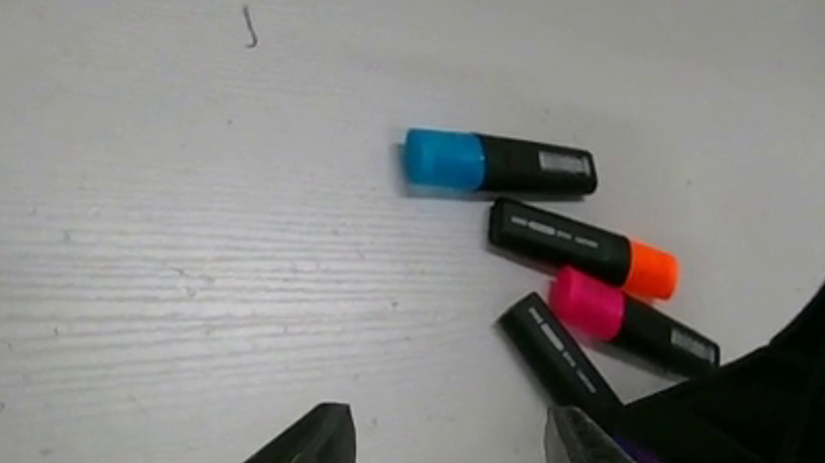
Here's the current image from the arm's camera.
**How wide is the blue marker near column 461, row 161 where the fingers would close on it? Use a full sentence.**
The width of the blue marker near column 461, row 161 is 1.0 in.

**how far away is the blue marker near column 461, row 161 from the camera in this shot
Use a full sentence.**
The blue marker near column 461, row 161 sits 14.0 in from the camera.

